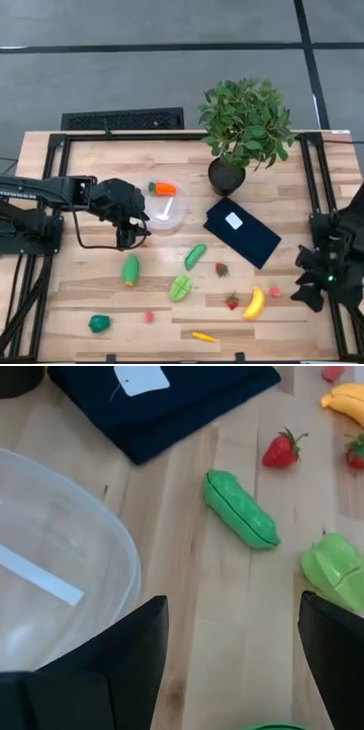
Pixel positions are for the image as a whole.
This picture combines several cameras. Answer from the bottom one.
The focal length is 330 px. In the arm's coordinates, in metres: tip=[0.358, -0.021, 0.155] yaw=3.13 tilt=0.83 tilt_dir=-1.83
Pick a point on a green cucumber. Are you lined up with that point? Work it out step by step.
Green cucumber: at (241, 509)
Going straight down, the gripper lands at: (162, 664)
Gap right in the image: about 0.059 m
Gap up in the image: about 0.127 m
Image right, in the arm's axes = (cos(yaw), sin(yaw)) = (cos(3.13), sin(3.13)) = (-1.000, 0.012)
Image up, in the arm's axes = (-sin(yaw), cos(yaw)) = (-0.012, -1.000)
Move = gap right * image right + gap up * image up = 0.059 * (-1.000, 0.012) + 0.127 * (-0.012, -1.000) = (-0.061, -0.126) m
New position = tip + move = (0.358, -0.021) + (-0.061, -0.126) = (0.297, -0.147) m
Distance to move = sqrt((-0.061)^2 + (-0.126)^2) = 0.140 m
Lined up (within 0.02 m)? 0.140 >= 0.02, so no
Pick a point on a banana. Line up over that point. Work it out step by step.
Banana: at (360, 409)
Going straight down, the gripper lands at: (162, 664)
Gap right in the image: about 0.215 m
Gap up in the image: about 0.285 m
Image right, in the arm's axes = (cos(yaw), sin(yaw)) = (cos(3.13), sin(3.13)) = (-1.000, 0.012)
Image up, in the arm's axes = (-sin(yaw), cos(yaw)) = (-0.012, -1.000)
Move = gap right * image right + gap up * image up = 0.215 * (-1.000, 0.012) + 0.285 * (-0.012, -1.000) = (-0.218, -0.282) m
New position = tip + move = (0.358, -0.021) + (-0.218, -0.282) = (0.140, -0.303) m
Distance to move = sqrt((-0.218)^2 + (-0.282)^2) = 0.356 m
Lined up to begin with (within 0.02 m)? 0.356 >= 0.02, so no
